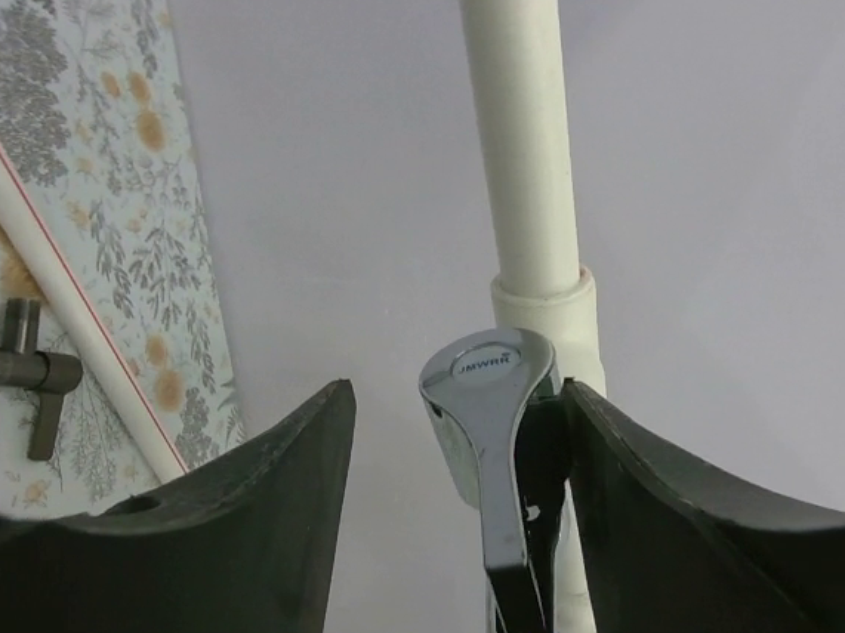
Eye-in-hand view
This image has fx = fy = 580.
To get the dark grey lever tap at (49, 374) more centred, should the arm rotate the camera a bit right? Answer: no
Which side of the white pipe at (19, 221) do I nudge, right or left, so it ends up farther from the middle of the image? Answer: right
In the camera's view, would moving the gripper a little to the right bring it sideways nearer to the white pipe at (19, 221)? Answer: no
